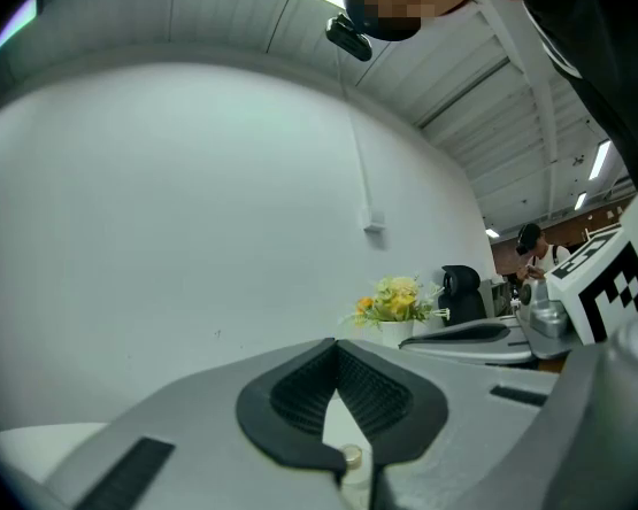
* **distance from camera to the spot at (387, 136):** 38.3 inches
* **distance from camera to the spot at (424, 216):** 35.2 inches
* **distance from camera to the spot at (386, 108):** 44.4 inches
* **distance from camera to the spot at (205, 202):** 17.8 inches
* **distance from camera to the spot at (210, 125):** 19.7 inches
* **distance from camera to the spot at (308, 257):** 21.3 inches
